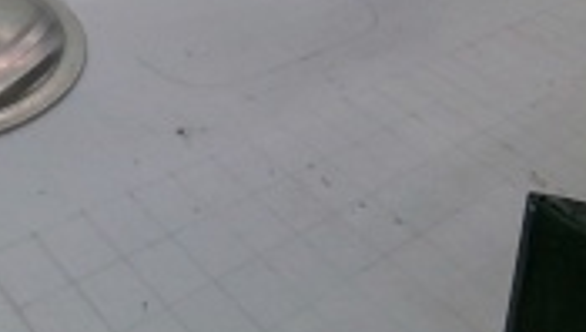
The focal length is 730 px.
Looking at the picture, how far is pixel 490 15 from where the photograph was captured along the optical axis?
1.419 ft

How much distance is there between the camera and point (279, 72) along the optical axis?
0.34 metres

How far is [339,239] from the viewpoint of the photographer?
264 mm

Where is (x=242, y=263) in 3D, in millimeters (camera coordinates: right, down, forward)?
(-17, 33, 244)

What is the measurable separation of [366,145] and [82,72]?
4.88 inches

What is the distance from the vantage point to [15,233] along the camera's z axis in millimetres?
228

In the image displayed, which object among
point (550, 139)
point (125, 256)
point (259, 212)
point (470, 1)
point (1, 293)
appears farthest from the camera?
point (470, 1)

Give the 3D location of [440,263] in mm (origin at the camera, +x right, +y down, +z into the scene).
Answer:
(50, 34, 268)

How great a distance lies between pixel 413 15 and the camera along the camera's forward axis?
413 mm

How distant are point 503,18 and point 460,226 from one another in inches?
7.39

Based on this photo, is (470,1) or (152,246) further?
(470,1)

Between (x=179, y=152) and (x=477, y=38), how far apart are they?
197mm

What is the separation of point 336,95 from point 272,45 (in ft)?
0.15

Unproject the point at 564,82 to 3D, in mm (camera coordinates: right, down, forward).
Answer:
(130, -40, 391)

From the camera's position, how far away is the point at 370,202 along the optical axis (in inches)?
11.16

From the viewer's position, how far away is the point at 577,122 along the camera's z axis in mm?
364

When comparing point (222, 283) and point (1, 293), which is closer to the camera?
point (1, 293)

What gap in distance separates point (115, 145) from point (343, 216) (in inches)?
3.52

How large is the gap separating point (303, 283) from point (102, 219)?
7.1cm

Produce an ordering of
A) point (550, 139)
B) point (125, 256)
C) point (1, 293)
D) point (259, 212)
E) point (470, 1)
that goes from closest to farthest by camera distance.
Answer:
point (1, 293) → point (125, 256) → point (259, 212) → point (550, 139) → point (470, 1)

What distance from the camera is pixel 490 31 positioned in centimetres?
41.8

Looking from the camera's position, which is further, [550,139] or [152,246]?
[550,139]

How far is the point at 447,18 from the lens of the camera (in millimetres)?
419
